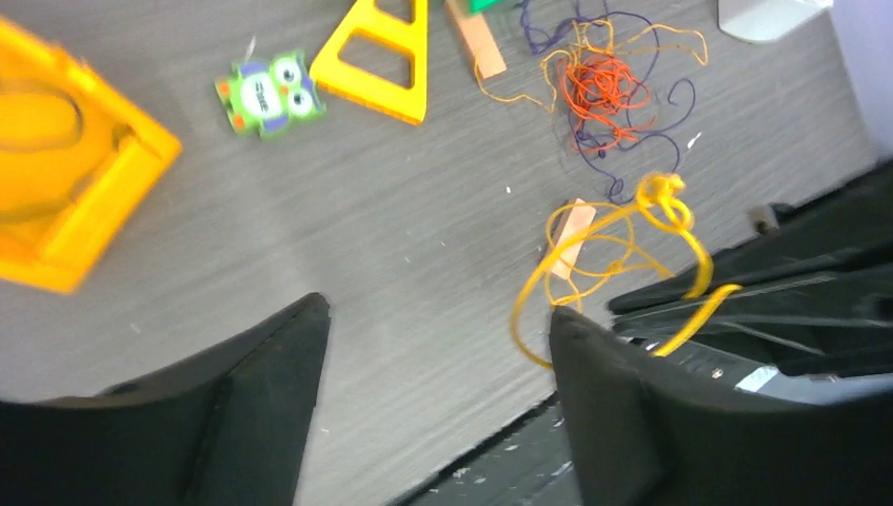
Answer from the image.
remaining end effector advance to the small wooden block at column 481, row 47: 31.1 centimetres
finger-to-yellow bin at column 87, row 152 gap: 30.5 centimetres
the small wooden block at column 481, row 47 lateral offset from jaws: right by 3.5 centimetres
